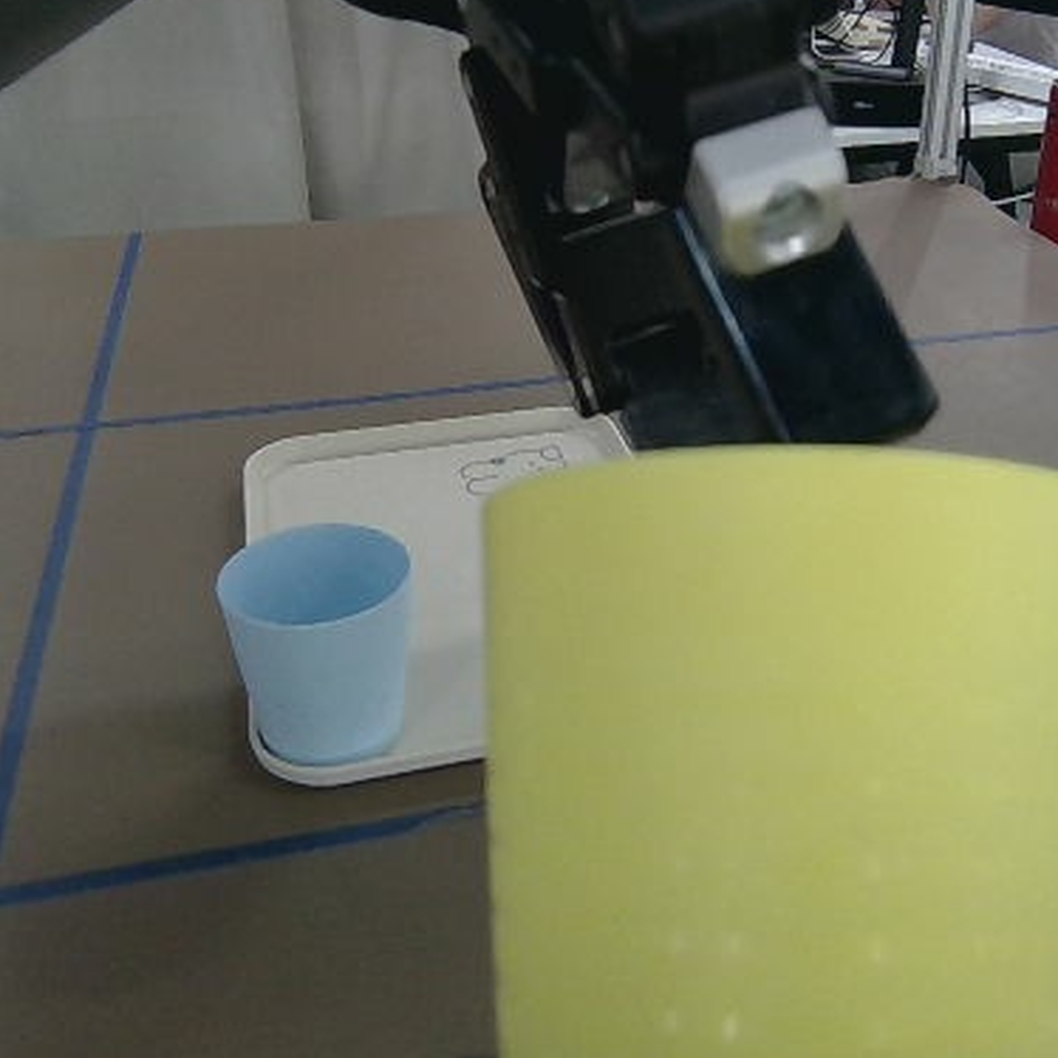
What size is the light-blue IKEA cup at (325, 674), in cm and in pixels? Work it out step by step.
Real size ≈ 9.9 cm
Endpoints: (307, 528), (336, 761)
Apparent size = sqrt((336 - 307)^2 + (761 - 528)^2) = 235 px
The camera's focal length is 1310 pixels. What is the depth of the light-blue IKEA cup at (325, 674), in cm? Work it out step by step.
Distance from the camera = focal length * real size / apparent size = 1310 * 9.9 / 235 = 55.2 cm
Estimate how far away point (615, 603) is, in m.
0.108
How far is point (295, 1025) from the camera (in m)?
0.438
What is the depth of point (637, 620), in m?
0.107
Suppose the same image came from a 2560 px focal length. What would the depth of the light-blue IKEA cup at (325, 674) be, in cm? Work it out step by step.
Distance from the camera = focal length * real size / apparent size = 2560 * 9.9 / 235 = 107.8 cm
